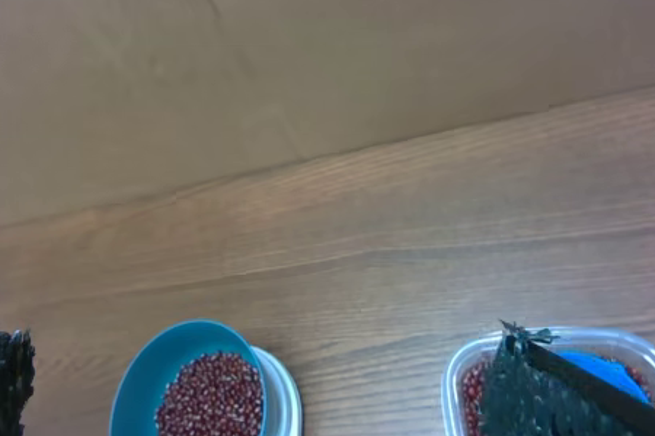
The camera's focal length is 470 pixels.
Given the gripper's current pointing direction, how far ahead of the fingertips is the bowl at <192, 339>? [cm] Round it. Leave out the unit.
31
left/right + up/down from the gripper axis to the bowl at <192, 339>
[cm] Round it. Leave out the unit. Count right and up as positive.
-8, -28
